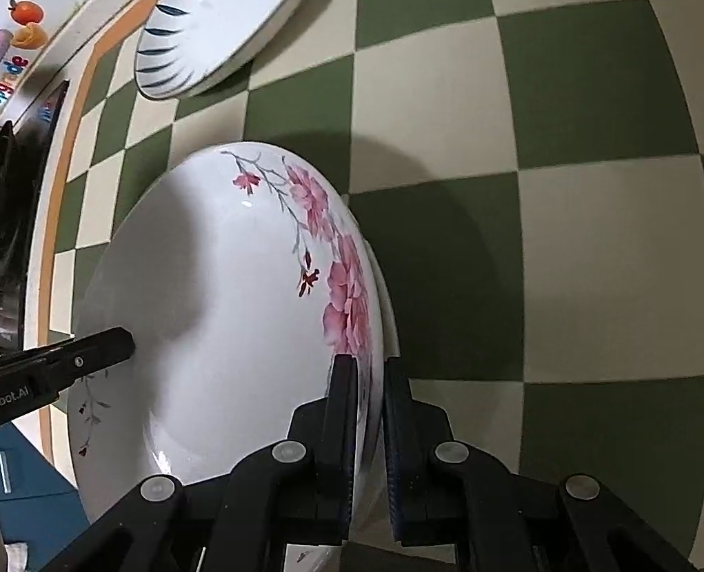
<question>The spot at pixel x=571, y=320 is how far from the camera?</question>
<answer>Its depth is about 5.4 in.</answer>
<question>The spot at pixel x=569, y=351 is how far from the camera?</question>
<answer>Its depth is about 5.4 in.</answer>
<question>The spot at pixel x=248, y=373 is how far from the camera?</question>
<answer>Its depth is about 6.8 in.</answer>
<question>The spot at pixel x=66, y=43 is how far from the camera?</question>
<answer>Its depth is about 17.6 in.</answer>
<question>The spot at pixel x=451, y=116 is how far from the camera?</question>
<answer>Its depth is about 6.6 in.</answer>
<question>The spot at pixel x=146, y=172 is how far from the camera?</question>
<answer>Its depth is about 11.2 in.</answer>
